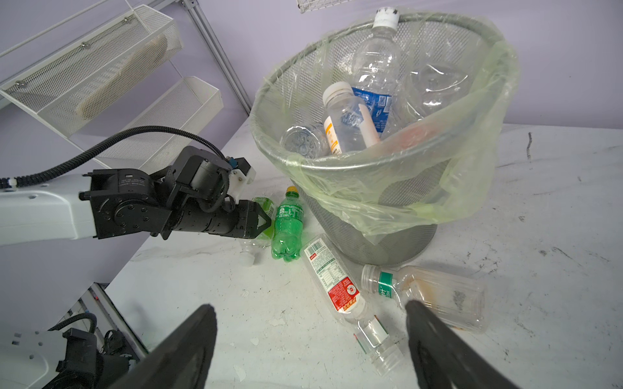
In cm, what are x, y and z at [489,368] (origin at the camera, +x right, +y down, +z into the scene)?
(4.9, 4.6, 5.9)

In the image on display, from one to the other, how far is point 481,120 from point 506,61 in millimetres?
61

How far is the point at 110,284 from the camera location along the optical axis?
23.17 inches

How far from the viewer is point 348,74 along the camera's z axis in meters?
0.35

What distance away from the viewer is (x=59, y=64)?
1.532ft

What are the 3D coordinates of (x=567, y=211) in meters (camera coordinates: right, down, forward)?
(0.414, 0.035, 0.348)

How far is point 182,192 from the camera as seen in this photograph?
0.30 metres

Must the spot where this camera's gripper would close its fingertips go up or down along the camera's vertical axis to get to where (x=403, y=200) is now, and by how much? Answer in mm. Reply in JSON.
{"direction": "up", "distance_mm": 40}

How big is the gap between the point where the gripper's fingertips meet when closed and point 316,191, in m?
0.13

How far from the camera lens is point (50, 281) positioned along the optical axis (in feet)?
1.77

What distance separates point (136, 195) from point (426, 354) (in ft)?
1.04

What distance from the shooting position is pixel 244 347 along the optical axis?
1.270 feet

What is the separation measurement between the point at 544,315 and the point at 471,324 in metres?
0.09

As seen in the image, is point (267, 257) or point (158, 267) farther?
point (158, 267)

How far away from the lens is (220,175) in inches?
12.55

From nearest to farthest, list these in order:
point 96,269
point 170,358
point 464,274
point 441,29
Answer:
point 170,358 < point 441,29 < point 464,274 < point 96,269

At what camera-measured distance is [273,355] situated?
36.5 centimetres

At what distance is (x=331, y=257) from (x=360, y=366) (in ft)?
0.49

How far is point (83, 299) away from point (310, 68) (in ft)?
2.62

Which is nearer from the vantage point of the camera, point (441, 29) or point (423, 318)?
point (423, 318)

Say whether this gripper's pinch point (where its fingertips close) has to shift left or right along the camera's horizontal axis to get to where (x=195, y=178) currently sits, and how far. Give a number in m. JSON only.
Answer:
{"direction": "left", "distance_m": 0.154}

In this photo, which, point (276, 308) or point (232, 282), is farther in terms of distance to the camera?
point (232, 282)

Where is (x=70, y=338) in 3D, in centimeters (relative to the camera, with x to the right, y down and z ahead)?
(-36.8, 21.8, 33.8)

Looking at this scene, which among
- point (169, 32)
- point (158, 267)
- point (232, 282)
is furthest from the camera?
point (158, 267)

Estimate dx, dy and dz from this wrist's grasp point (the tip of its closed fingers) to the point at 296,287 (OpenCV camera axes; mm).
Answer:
(-20, 127, 324)

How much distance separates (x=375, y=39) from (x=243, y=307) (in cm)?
48.8

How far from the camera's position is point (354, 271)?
399 millimetres
